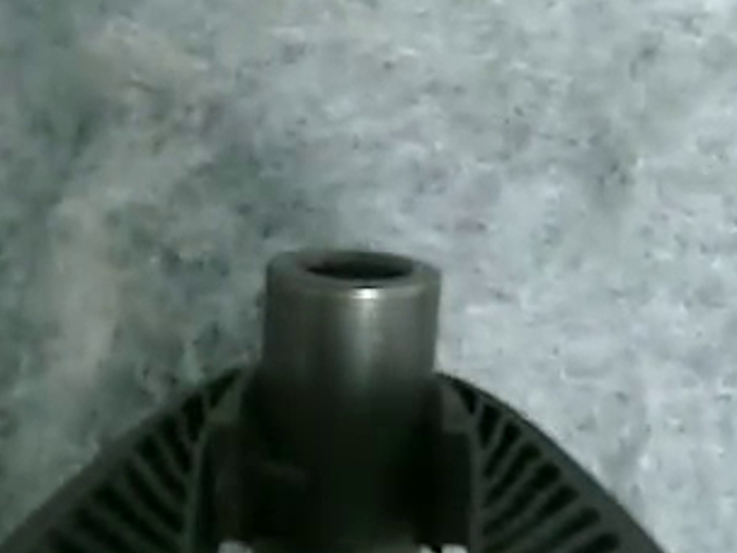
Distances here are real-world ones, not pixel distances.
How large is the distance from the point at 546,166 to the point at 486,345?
29 mm

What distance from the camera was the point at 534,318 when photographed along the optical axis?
0.515 feet

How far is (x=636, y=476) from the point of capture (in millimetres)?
152

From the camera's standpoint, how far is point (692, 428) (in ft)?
0.506

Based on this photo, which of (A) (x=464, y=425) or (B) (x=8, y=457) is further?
(B) (x=8, y=457)

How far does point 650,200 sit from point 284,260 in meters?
0.066

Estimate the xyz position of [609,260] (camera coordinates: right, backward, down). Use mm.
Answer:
(35, -160, -2)

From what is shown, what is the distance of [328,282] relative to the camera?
115 mm

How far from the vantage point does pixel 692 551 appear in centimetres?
15.0

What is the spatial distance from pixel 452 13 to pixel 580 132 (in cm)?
2.8

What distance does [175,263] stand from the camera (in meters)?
0.158

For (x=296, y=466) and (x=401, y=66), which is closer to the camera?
(x=296, y=466)

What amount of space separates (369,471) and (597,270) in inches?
2.29

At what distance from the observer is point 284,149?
0.533ft

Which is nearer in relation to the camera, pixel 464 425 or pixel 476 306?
pixel 464 425

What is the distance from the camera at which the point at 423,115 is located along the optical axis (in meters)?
0.164

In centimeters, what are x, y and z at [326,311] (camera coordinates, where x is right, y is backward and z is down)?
(-0.4, -11.3, 0.4)

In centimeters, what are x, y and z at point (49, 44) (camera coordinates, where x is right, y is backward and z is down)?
(-4.8, -16.6, -3.5)

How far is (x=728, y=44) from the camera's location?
17.0 centimetres

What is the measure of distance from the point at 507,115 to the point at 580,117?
1.1 cm

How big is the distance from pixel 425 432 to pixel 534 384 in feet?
0.125
